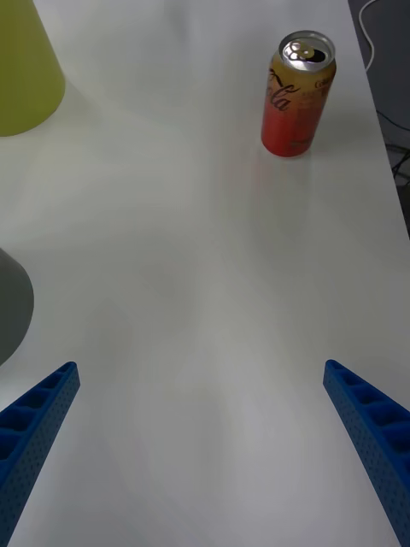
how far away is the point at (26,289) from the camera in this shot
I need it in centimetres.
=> 38 cm or so.
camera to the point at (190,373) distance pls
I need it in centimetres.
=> Somewhere near 34 cm.
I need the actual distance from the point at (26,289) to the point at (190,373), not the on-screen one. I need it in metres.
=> I'd say 0.21 m.
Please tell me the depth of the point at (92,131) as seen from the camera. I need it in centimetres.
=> Looks like 46 cm.
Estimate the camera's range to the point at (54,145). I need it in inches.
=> It's 18 in away.
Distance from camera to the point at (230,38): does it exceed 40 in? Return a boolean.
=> false
